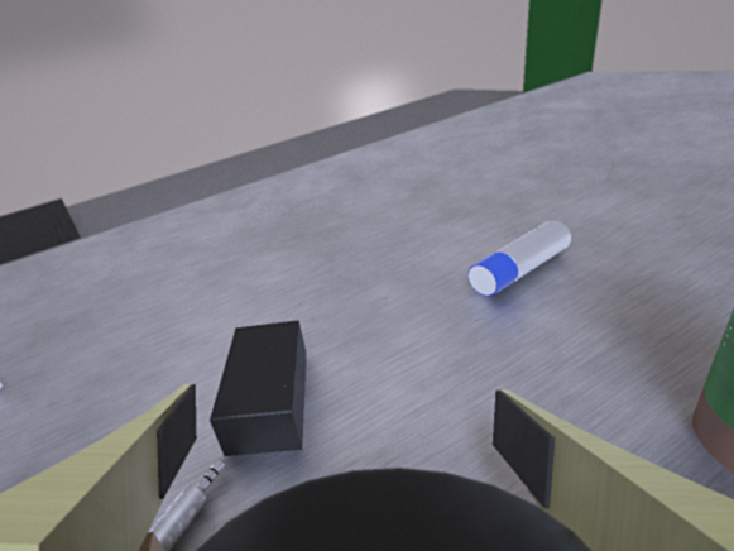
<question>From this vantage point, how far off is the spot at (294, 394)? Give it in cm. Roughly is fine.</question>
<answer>16cm</answer>
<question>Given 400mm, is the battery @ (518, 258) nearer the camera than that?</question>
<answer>Yes</answer>
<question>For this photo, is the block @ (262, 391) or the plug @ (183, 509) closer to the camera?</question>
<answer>The plug</answer>
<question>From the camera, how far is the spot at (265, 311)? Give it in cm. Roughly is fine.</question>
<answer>25cm</answer>
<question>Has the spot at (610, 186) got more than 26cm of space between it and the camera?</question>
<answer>Yes</answer>
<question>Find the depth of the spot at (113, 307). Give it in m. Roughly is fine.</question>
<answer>0.27m</answer>
